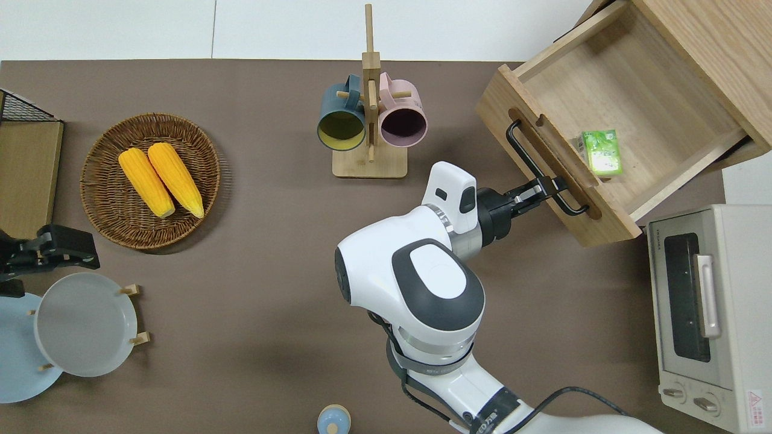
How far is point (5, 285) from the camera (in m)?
0.488
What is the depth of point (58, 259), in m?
0.462
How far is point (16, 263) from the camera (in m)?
0.429
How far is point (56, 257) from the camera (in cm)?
46.1
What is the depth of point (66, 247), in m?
0.440
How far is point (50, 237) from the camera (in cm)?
42.8
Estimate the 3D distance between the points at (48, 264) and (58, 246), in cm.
4.3
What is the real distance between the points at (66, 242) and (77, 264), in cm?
5.7
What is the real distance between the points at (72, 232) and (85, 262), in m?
0.056
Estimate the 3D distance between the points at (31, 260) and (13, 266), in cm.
1.6
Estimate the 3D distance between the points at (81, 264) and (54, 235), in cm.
7.1
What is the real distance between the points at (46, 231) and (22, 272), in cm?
5.2
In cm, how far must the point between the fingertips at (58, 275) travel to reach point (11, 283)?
4.6
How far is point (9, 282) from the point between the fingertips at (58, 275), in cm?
4.6
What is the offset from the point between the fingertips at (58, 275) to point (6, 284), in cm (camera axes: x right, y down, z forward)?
-3.9, 0.8, -2.6
